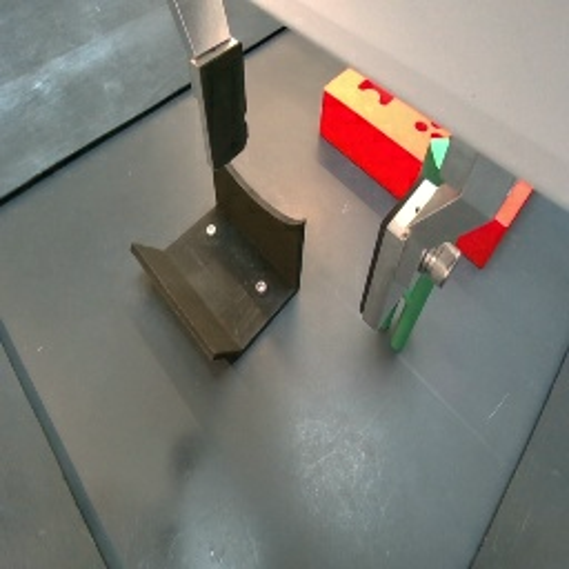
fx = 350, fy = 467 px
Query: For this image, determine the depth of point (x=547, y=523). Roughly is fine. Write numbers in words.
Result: Twenty-three centimetres.
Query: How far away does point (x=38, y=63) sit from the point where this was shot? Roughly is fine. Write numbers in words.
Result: Forty-eight centimetres.
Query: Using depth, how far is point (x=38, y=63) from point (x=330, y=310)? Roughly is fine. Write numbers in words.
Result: Forty-eight centimetres.
